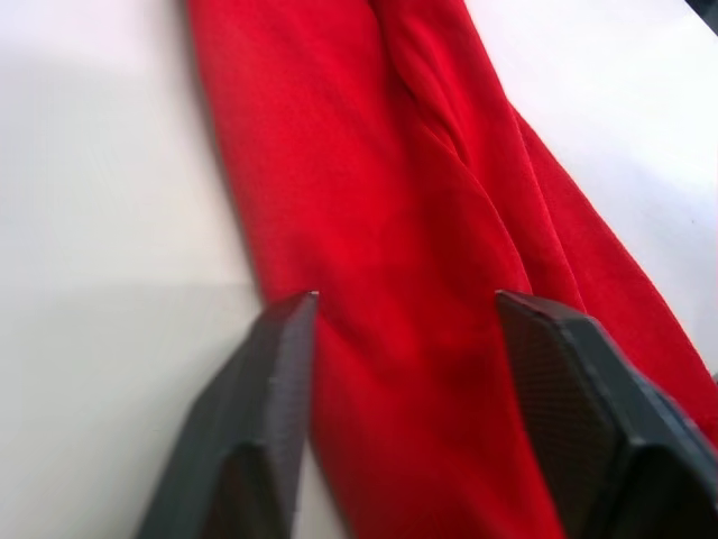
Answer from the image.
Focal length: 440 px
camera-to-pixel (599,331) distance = 71mm
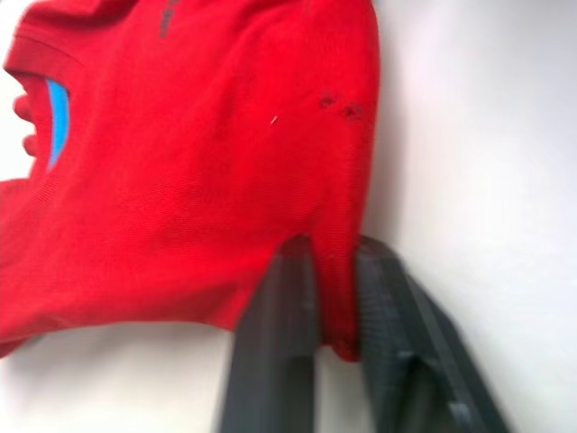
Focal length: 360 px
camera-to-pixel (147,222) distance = 112mm
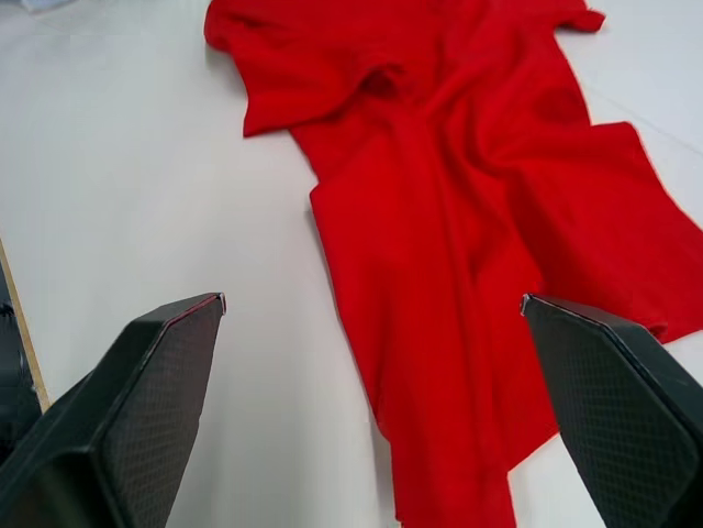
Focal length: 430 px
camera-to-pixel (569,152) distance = 279mm
